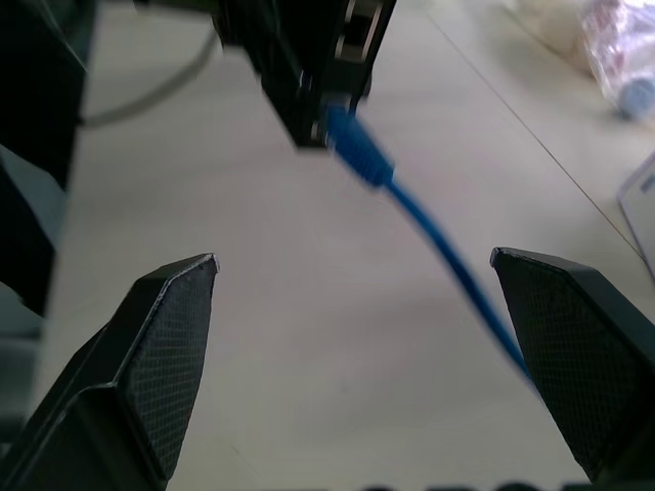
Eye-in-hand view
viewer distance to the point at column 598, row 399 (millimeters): 65
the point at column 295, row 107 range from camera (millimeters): 138
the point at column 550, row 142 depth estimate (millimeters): 385
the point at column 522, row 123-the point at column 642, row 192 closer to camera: point at column 642, row 192
